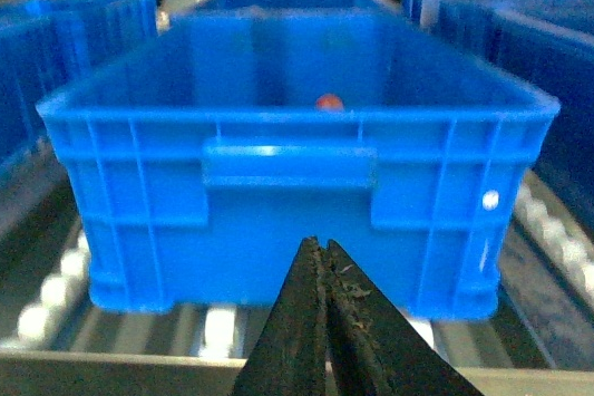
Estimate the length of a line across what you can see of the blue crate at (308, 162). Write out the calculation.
Physical span ≈ 28.9 cm
Opposite edges: (59, 157), (525, 168)
Span in the image = sqrt((525 - 59)^2 + (168 - 157)^2) = 466 px
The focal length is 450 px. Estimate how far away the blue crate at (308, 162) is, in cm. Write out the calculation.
Depth = focal length * physical span / span in the image = 450 * 28.9 / 466 = 27.9 cm
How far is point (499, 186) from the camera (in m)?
0.27
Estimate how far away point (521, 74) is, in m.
0.58
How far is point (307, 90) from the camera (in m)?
0.67
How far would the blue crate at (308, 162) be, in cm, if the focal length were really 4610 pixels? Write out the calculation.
Depth = focal length * physical span / span in the image = 4610 * 28.9 / 466 = 285.9 cm
